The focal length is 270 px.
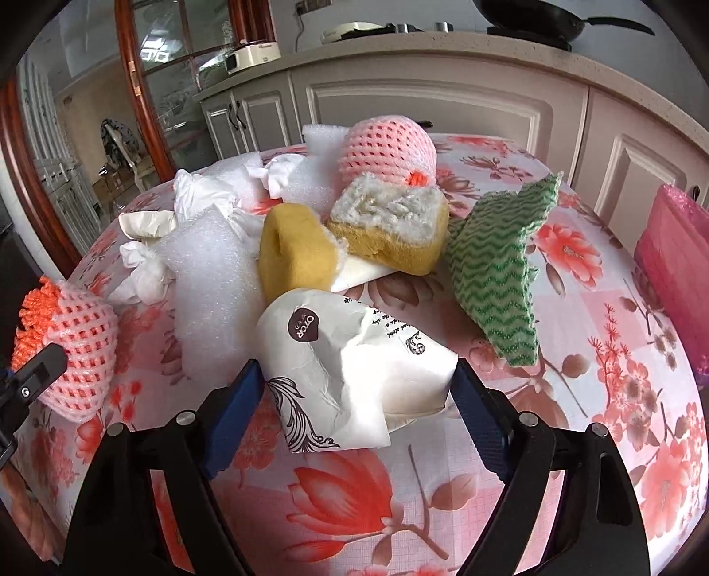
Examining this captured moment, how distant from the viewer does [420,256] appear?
0.14 metres

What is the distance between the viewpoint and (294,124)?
0.72 meters

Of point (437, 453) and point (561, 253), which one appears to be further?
point (561, 253)

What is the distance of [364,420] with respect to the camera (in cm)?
8.8

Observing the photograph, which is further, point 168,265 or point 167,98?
point 167,98

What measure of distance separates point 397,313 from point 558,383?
0.346 feet

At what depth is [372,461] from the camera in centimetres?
10.7

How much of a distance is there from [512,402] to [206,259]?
18.0 cm

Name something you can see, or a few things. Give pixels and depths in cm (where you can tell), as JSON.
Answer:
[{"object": "yellow sponge", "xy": [295, 252], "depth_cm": 12.5}, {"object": "pink-lined bin", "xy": [673, 248]}, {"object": "white foam sheet", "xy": [208, 275], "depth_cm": 13.2}, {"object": "green wavy-patterned cloth", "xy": [496, 269], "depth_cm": 11.1}, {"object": "floral tablecloth", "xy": [579, 395], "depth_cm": 10.7}, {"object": "crumpled white printed paper wrapper", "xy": [351, 363], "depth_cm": 9.1}]

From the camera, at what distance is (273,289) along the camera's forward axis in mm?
139

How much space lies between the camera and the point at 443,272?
0.584ft

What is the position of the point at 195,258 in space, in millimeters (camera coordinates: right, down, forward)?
(-90, -19, 134)

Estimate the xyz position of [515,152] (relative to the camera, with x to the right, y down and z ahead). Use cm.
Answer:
(24.8, -22.0, 33.5)

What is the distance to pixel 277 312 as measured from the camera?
0.10m

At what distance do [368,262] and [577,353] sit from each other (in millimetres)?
143

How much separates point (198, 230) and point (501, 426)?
17.2cm

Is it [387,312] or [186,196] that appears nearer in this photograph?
[387,312]

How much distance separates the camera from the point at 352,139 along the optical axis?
19.4cm
